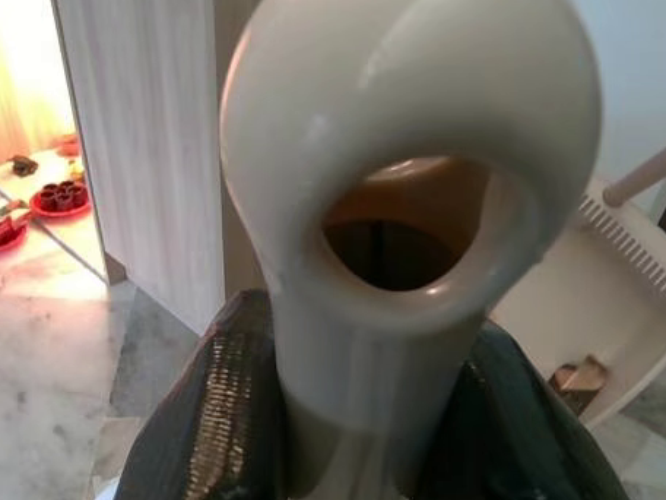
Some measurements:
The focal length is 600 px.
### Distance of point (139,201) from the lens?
Somewhere near 995 mm.

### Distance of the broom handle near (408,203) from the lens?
Somewhere near 67 mm.

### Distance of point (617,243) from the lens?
Somewhere near 510 mm.

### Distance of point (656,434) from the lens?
Somewhere near 1049 mm.

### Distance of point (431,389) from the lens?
Somewhere near 66 mm.

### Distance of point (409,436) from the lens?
Somewhere near 70 mm.

